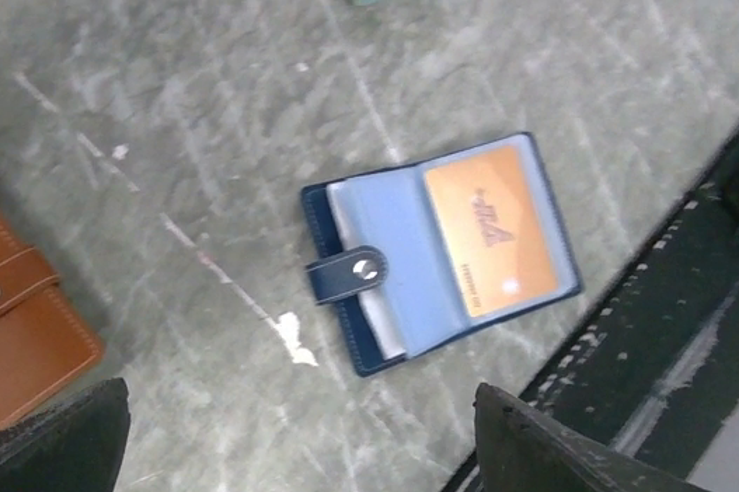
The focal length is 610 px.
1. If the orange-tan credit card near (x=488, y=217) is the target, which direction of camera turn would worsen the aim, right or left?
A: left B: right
A
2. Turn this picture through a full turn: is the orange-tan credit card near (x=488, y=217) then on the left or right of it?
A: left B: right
B
